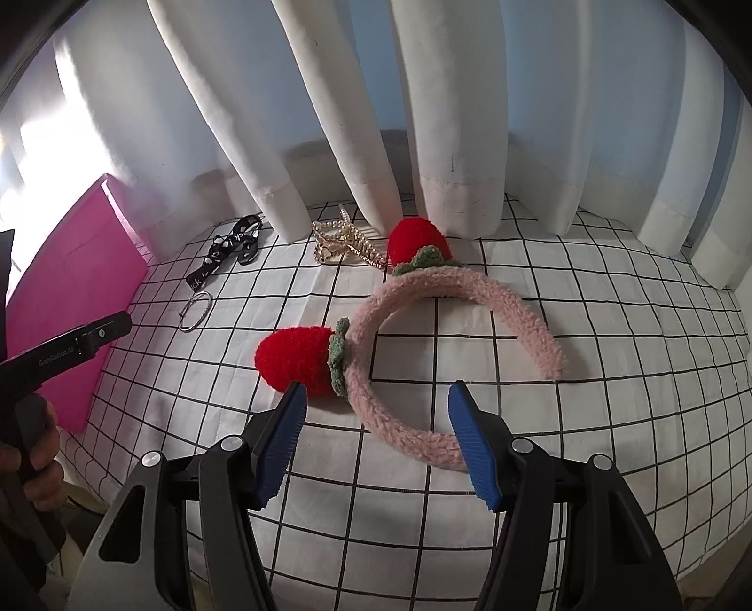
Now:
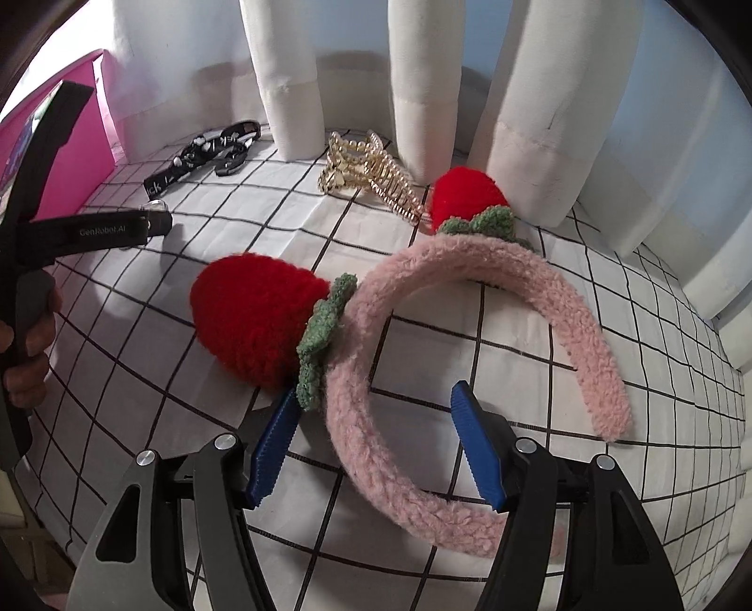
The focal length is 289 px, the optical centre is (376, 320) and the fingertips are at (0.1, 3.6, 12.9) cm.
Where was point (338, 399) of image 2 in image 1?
[351, 384]
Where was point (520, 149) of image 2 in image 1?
[440, 191]
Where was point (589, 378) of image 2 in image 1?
[524, 338]
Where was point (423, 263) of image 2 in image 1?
[385, 299]
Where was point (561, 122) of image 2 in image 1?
[460, 162]
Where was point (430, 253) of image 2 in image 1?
[388, 291]
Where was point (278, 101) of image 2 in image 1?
[269, 204]
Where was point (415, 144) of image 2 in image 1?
[371, 210]
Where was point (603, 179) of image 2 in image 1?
[529, 177]
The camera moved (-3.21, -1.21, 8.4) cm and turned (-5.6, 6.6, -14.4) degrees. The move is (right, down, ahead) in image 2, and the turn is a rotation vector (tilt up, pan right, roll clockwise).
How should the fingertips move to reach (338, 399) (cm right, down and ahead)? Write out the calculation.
In image 1: (351, 384)
Lens distortion: small
With the camera's turn undone = (351, 384) rotated by (5.6, -6.6, 14.4) degrees = (306, 344)
Parallax in y = 344 - 399 = -55 px
Pixels from centre = 344 - 320 = 24 px
Depth = (focal length * move down - pixels from centre * move ahead) / parallax = (289 * (-1.21) - 24 * 8.4) / (-55) = (-349.69 - 201.6) / (-55) = -551.29 / (-55) = 10.0 cm
Right of the camera = (x - centre x) * depth / focal length = (338 - 376) * 10.0 / 289 = -1.3 cm
Down from the camera = (y - centre y) * depth / focal length = (399 - 320) * 10.0 / 289 = 2.7 cm
From the fingertips = (right, down, depth) - fingertips = (-1.3, 2.7, 10.0) - (0.1, 3.6, 12.9) = (-1.4, -0.9, -2.9) cm
Would closing now pinch that exact spot? maybe
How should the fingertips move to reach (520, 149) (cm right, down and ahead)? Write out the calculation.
In image 1: (440, 191)
Lens distortion: too large to triangulate
Depth by eye: about 14.4 cm
Right of the camera: about 9.2 cm
Down from the camera: about -11.0 cm
From the fingertips = (right, down, depth) - fingertips = (9.2, -11.0, 14.4) - (0.1, 3.6, 12.9) = (9.1, -14.6, 1.5) cm
Would closing now pinch that exact spot? no
